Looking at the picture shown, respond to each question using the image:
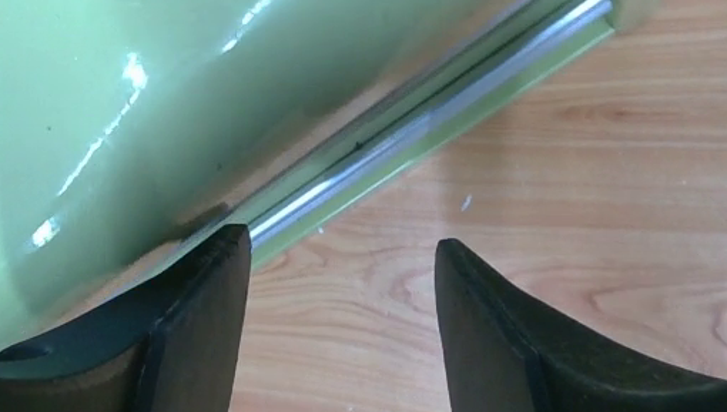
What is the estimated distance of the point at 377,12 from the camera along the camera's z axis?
3.04 inches

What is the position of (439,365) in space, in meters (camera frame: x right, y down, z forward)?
(0.030, 0.064, 0.254)

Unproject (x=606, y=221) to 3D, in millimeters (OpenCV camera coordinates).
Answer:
(87, 5, 225)

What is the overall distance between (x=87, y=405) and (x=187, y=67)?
0.044 metres

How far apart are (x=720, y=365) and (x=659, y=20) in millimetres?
121

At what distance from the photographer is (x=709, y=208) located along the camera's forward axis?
0.213 metres

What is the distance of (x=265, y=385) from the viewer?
28.5 centimetres

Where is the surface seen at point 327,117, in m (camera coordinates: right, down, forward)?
(-0.006, -0.013, 0.091)

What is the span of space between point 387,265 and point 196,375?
6.37 inches

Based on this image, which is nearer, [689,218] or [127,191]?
[127,191]

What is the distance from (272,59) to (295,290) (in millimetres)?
202

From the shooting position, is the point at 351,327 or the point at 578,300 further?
the point at 351,327

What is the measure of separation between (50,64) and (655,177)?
19.7 centimetres

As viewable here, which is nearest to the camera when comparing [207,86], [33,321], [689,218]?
[207,86]

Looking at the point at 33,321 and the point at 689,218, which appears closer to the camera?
the point at 33,321

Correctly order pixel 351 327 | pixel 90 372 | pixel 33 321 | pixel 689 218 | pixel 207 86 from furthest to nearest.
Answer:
pixel 351 327 > pixel 689 218 > pixel 33 321 > pixel 207 86 > pixel 90 372

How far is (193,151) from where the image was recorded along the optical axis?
8.8cm

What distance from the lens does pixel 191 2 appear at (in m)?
0.080

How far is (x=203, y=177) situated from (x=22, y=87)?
0.097 feet

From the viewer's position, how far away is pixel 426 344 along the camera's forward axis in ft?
0.836

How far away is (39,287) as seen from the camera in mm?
97

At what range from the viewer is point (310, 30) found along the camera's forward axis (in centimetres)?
7.8

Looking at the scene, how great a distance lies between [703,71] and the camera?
0.208 meters
